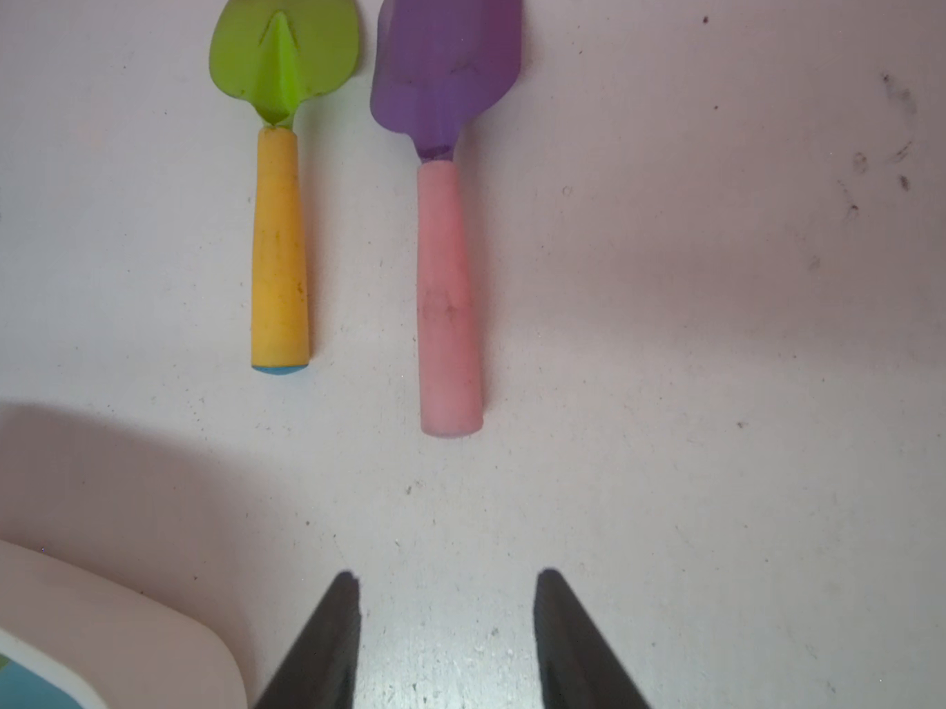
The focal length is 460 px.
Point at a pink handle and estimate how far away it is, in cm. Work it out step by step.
Position in the image: (450, 294)
Opposite edges: (417, 300), (474, 297)
Size in the image = √((474 - 417)² + (300 - 297)²) = 57 px
Physical size ≈ 2.3 cm
Depth = focal length × physical size / size in the image = 460 × 2.3 / 57 = 18.6 cm
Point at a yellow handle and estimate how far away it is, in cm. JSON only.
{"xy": [277, 244], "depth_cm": 20.8}
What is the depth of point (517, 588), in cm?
18.8
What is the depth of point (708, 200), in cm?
17.9
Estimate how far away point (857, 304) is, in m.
0.163
